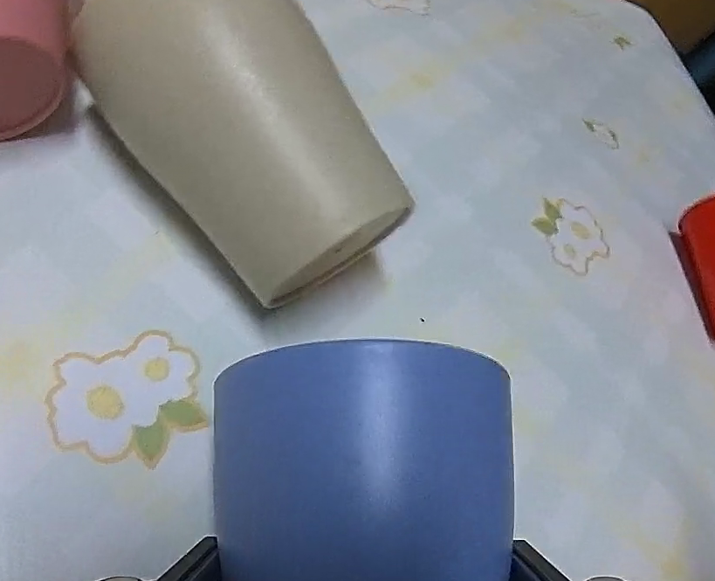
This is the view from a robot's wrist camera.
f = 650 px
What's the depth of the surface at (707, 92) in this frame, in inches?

Somewhere near 22.6in.

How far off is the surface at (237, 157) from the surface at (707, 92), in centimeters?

About 58.4cm apart.

